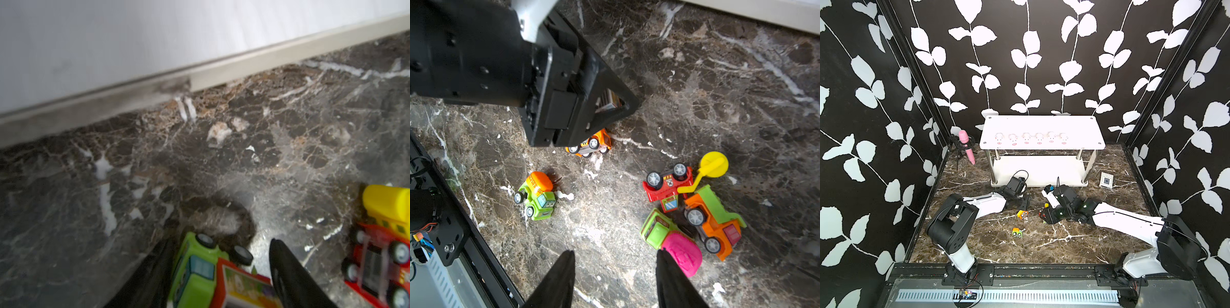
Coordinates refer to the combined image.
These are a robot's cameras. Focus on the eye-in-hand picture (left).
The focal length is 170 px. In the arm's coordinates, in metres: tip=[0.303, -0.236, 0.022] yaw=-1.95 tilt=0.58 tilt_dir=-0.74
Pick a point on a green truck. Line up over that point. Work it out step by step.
Green truck: at (193, 269)
Going straight down, the gripper lands at: (221, 247)
Offset right in the picture ≈ -0.017 m
Offset up in the picture ≈ 0.003 m
Picture right, in the arm's axes = (cos(yaw), sin(yaw)) = (cos(-1.95), sin(-1.95)) = (-0.370, -0.929)
Picture up, in the arm's axes = (-sin(yaw), cos(yaw)) = (0.929, -0.370)
Move = offset right × picture right + offset up × picture up = -0.017 × (-0.370, -0.929) + 0.003 × (0.929, -0.370) = (0.009, 0.015) m
Target = tip + move = (0.303, -0.236) + (0.009, 0.015) = (0.312, -0.221) m
Distance to move = √(0.009² + 0.015²) = 0.017 m
Lined up before the move (within 0.02 m)? 0.017 < 0.02, so yes
